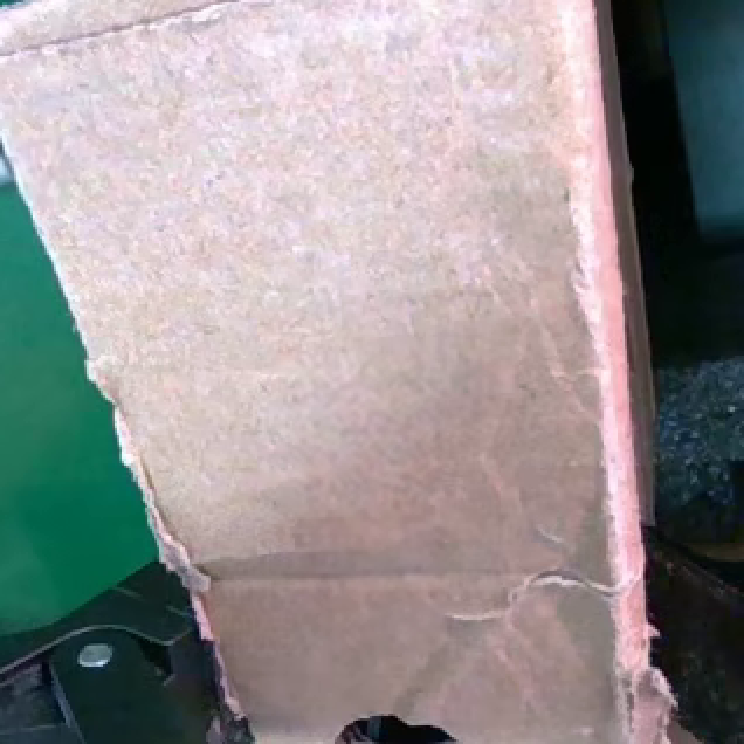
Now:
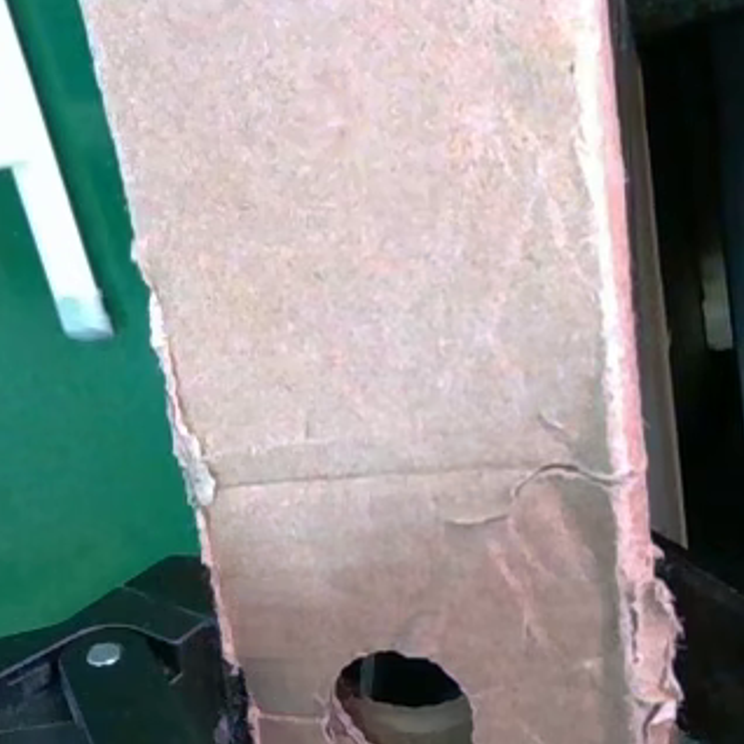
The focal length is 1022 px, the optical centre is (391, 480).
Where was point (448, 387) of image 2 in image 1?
moved
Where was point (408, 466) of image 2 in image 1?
moved
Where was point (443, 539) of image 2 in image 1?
moved
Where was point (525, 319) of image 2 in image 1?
moved
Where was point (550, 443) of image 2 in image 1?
moved
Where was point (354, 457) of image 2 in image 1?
moved
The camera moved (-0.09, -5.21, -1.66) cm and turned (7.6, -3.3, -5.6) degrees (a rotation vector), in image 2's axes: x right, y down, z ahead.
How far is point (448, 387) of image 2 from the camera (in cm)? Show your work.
Match in image 1: it moved, so can't triangulate
Depth ≈ 11.5 cm
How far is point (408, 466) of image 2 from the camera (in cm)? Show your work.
Match in image 1: it moved, so can't triangulate
Depth ≈ 12.0 cm
